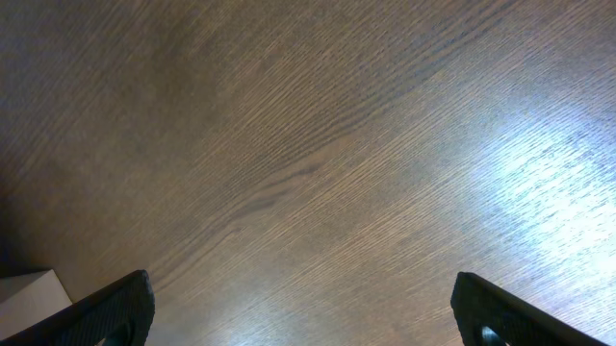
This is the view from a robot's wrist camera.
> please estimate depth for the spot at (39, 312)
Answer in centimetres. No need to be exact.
32
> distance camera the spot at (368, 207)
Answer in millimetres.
269
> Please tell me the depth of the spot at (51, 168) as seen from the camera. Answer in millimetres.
297
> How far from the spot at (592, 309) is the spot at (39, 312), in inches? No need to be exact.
21
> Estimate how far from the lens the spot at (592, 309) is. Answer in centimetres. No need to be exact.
27
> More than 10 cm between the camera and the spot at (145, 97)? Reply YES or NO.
YES
